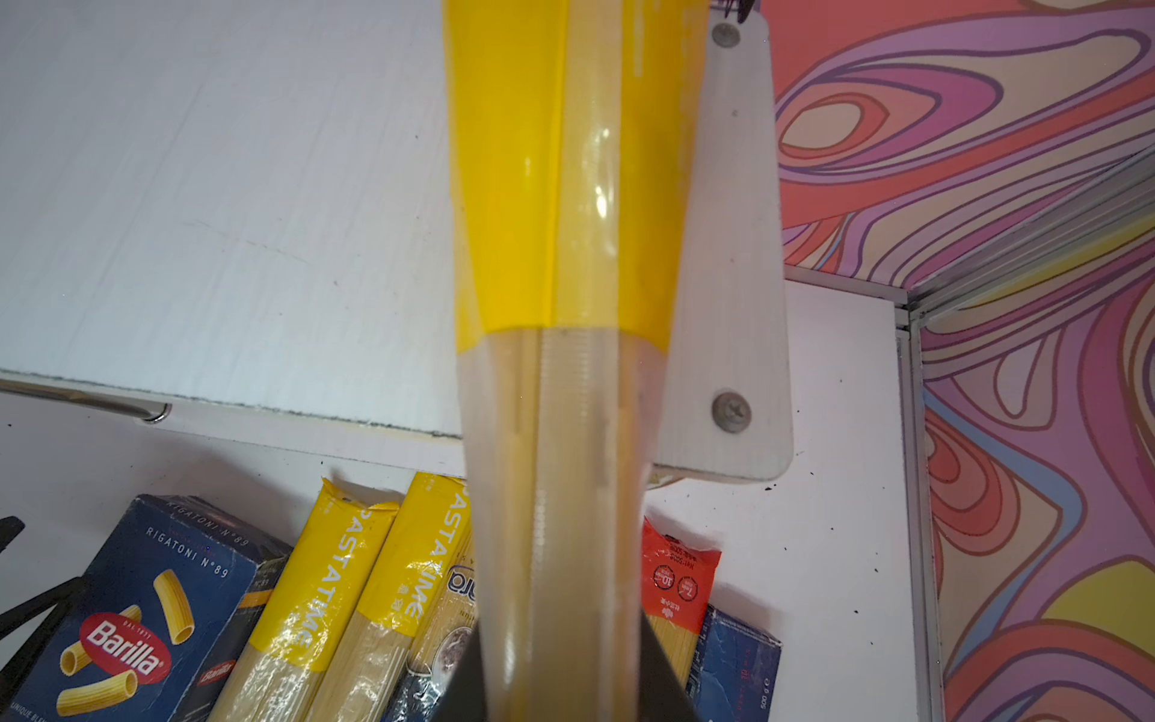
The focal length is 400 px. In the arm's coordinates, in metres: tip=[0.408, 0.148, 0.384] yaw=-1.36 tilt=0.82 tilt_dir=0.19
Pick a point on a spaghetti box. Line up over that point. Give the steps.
Spaghetti box: at (740, 653)
Where the gripper would land: (548, 577)
Offset right in the image ≈ 0.185 m
Offset up in the image ≈ -0.101 m
Image right, in the arm's axes = (cos(yaw), sin(yaw)) = (cos(-1.36), sin(-1.36)) = (0.209, -0.978)
Image up, in the arm's axes = (-sin(yaw), cos(yaw)) = (0.978, 0.209)
Move = offset right · image right + offset up · image up = 0.185 · (0.209, -0.978) + (-0.101) · (0.978, 0.209) = (-0.060, -0.202) m
Target = tip + move = (0.408, 0.148) + (-0.060, -0.202) = (0.348, -0.054) m
Distance to move = √((-0.060)² + (-0.202)²) = 0.211 m
Lined up already (within 0.02 m)? 0.211 ≥ 0.02, so no
